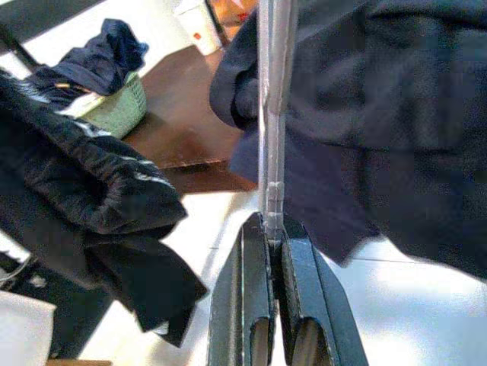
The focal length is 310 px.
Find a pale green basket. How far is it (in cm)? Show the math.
Location: (116, 113)
Endpoints: (108, 96), (133, 128)
Span in the image = sqrt((133 - 108)^2 + (128 - 96)^2) = 41 px
Physical span: about 8.3 cm
Distance from the camera = focal length * physical span / span in the image = 310 * 8.3 / 41 = 62.8 cm
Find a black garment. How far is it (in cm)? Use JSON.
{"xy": [99, 66], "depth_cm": 57.0}
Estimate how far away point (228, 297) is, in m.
0.071
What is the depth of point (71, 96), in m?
0.580
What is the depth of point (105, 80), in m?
0.568
